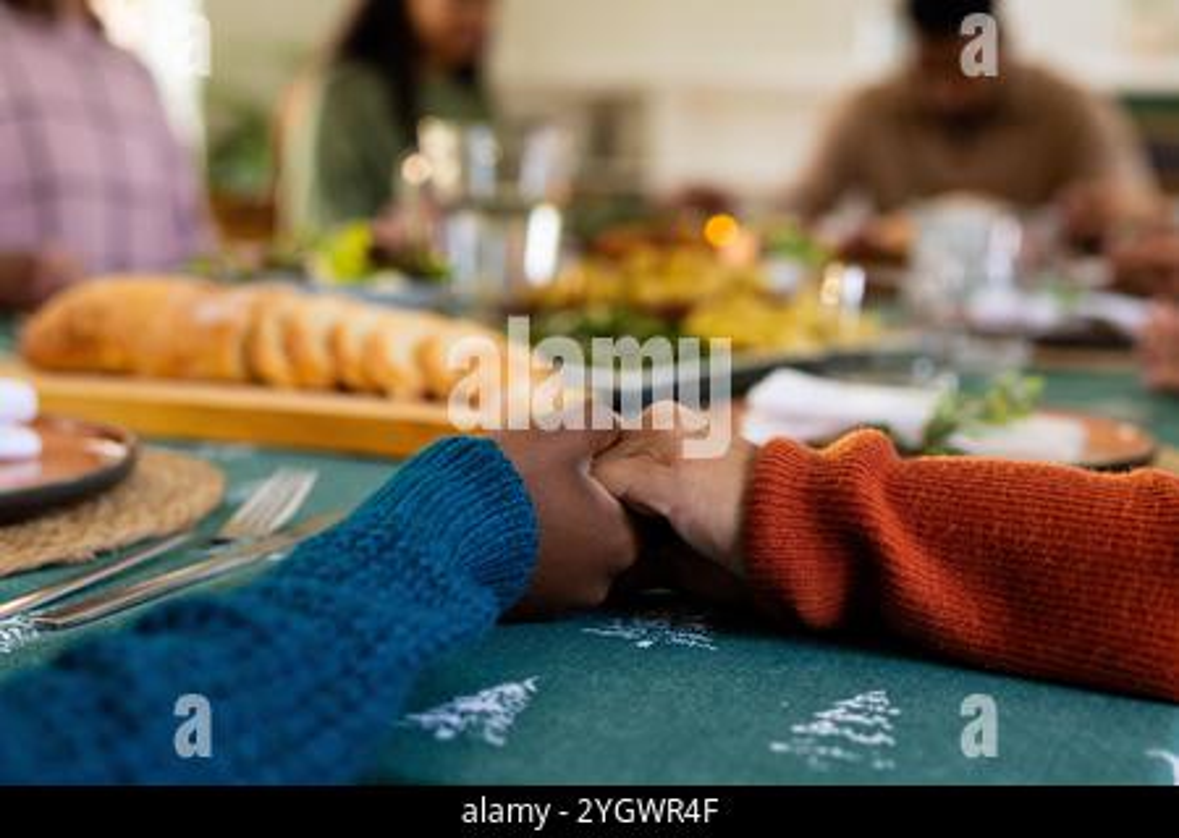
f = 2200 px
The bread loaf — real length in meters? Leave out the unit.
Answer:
0.36
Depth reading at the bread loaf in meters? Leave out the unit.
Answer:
1.51
